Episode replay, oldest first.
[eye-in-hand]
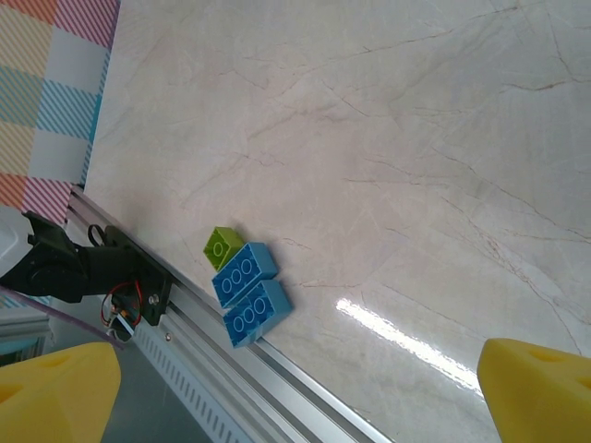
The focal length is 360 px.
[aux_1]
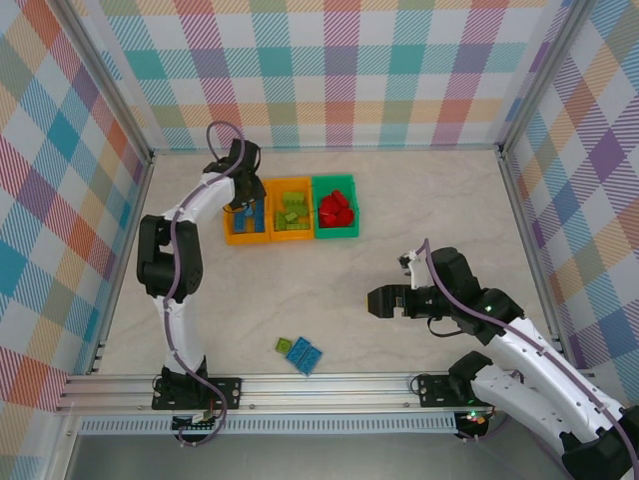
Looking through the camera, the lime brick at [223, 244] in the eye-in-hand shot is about 34.2 cm away.
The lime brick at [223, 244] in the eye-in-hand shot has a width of 3.8 cm.
